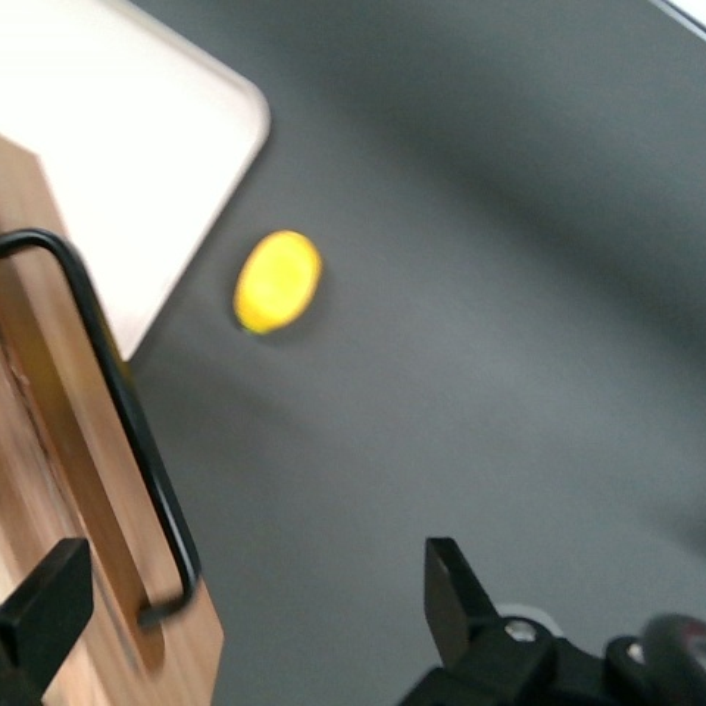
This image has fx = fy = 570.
**Question:** After going 2.9 cm forward, am I still short of the black handle at 2,246?
A: Yes B: No
**Answer:** A

**Question:** Move the end effector until it points at the black handle at 2,246 — how far in each direction, sideways and vertical?
A: 10 cm to the right, 9 cm down B: 10 cm to the left, 9 cm down C: 10 cm to the right, 9 cm up D: 10 cm to the left, 9 cm up
**Answer:** D

